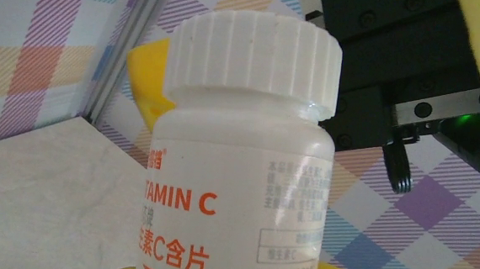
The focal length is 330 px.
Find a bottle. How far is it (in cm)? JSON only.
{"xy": [237, 209], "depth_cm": 6.7}
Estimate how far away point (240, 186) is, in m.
0.067
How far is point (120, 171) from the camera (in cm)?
66.4
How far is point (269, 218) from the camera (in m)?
0.067
